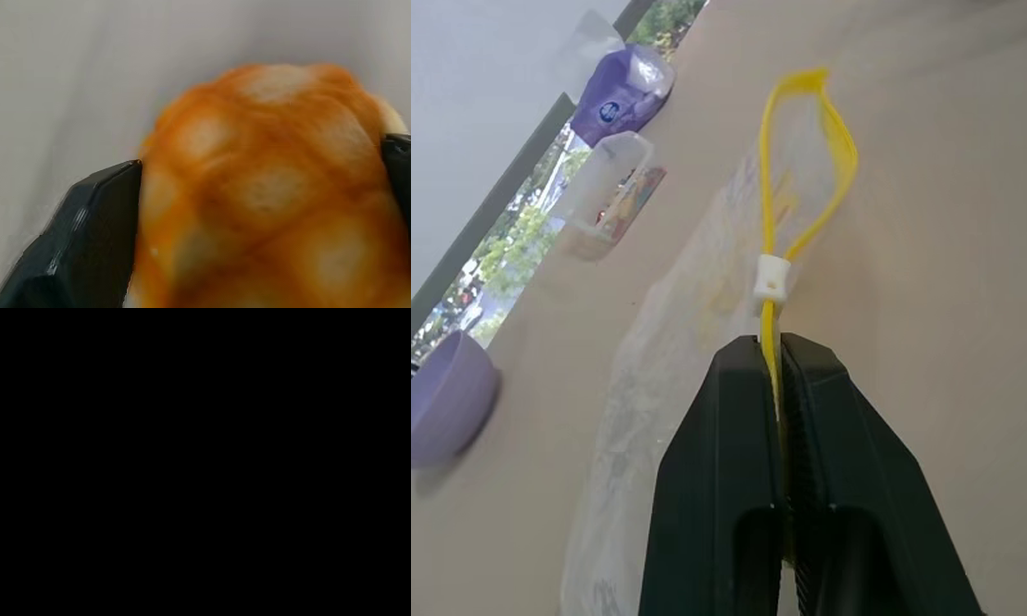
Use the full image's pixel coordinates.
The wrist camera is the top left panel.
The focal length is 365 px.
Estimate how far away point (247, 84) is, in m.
0.093
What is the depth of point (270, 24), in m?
0.135
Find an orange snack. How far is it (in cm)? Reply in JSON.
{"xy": [277, 205], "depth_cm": 7.7}
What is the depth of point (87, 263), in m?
0.067
